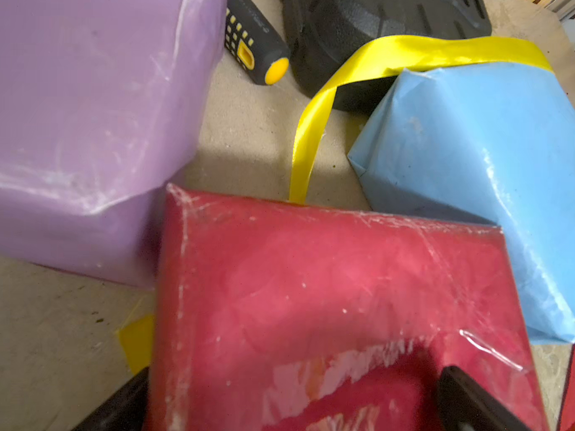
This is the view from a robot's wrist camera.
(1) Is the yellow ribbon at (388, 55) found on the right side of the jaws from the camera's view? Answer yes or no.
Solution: Yes
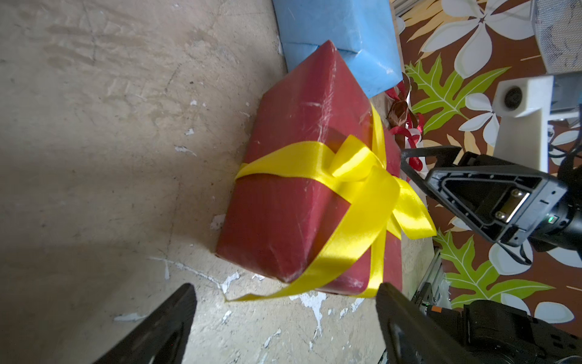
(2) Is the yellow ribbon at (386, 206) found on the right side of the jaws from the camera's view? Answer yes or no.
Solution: Yes
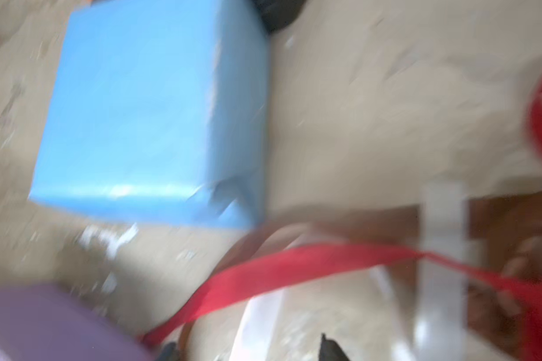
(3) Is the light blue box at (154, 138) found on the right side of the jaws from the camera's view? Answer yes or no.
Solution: No
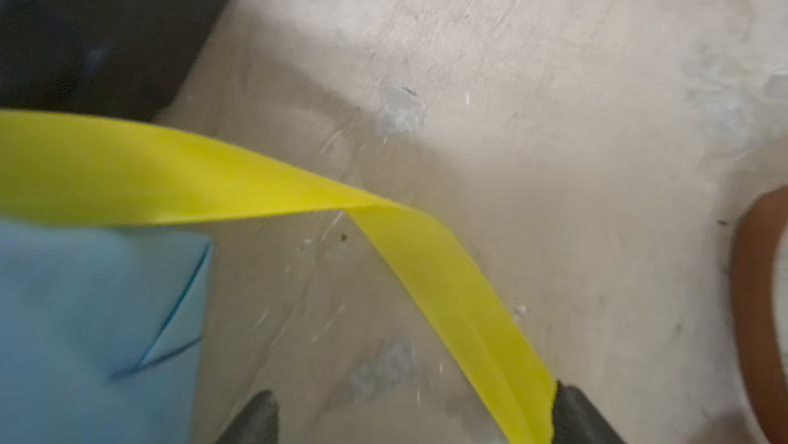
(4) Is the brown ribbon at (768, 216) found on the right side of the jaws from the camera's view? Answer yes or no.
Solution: Yes
